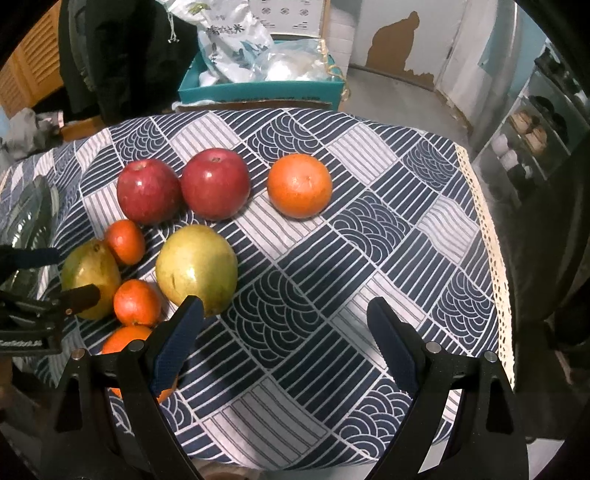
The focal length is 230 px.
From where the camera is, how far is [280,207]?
215 mm

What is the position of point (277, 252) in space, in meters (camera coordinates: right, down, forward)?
(-0.008, 0.013, 0.221)

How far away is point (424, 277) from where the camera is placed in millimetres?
206

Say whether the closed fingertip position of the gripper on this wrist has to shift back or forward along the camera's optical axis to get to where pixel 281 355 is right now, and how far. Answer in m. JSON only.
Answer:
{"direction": "forward", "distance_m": 0.044}

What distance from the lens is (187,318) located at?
0.094 metres

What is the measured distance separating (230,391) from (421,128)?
1292 millimetres

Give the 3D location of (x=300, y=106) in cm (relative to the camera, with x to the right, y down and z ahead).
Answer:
(3.2, -28.0, 42.2)

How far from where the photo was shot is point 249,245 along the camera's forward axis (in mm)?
224

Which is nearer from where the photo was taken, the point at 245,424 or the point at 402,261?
the point at 245,424

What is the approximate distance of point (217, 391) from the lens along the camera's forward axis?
149mm

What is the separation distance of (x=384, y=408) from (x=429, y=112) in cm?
148.9

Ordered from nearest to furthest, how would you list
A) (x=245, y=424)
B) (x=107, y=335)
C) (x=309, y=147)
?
(x=245, y=424) → (x=107, y=335) → (x=309, y=147)

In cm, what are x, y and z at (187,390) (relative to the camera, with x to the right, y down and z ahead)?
(-8.2, 12.6, 14.6)

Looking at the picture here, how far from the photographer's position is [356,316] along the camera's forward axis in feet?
0.635

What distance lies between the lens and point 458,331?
171mm

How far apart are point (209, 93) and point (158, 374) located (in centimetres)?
47.6

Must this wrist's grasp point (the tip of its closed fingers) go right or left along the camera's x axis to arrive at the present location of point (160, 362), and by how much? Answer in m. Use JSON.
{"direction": "left", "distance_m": 0.047}

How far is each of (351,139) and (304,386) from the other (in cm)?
28.4

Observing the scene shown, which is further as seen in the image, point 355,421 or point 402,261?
point 402,261

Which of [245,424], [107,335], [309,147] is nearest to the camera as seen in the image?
[245,424]

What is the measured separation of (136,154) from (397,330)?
0.346 metres

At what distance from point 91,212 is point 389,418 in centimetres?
39.2

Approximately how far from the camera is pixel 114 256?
0.560 ft

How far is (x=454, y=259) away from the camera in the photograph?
20.7cm

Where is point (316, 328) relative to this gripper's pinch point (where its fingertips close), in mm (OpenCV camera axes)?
(26, 42, 59)

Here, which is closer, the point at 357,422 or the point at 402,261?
the point at 357,422

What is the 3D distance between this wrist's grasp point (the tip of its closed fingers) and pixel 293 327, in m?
0.071
